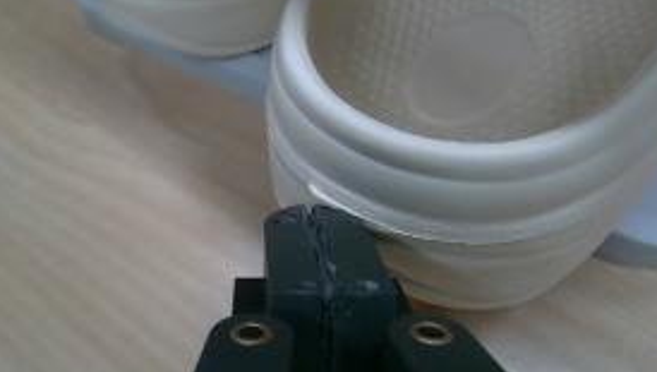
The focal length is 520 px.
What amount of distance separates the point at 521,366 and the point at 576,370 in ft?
0.042

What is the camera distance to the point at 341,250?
87 mm

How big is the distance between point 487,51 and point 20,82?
0.176 meters

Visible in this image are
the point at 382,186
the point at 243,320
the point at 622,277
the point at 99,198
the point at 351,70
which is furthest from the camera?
the point at 99,198

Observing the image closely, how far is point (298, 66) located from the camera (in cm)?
9.6

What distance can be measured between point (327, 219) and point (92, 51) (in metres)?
0.157

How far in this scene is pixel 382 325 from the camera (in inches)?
3.03

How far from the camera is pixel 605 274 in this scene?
0.484ft

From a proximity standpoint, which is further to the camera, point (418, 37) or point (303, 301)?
point (418, 37)

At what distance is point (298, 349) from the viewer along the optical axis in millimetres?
77

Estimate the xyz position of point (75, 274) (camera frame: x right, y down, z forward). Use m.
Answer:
(-0.080, 0.028, 0.154)

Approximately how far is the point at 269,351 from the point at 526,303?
0.099 metres

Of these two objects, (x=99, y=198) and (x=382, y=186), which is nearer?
(x=382, y=186)

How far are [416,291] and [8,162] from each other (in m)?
0.154

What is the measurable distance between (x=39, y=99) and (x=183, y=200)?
81mm

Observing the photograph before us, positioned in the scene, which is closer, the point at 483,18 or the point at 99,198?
the point at 483,18

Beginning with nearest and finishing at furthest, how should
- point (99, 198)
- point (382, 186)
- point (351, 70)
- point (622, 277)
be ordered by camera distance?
point (382, 186) → point (351, 70) → point (622, 277) → point (99, 198)

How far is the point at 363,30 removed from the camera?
12.7 cm

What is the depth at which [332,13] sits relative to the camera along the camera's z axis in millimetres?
120

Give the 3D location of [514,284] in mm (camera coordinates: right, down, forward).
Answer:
(39, 21, 114)

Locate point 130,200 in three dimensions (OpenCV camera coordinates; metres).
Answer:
(-0.066, 0.005, 0.168)

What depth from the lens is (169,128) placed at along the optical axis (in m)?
0.183

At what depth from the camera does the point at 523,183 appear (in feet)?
0.292
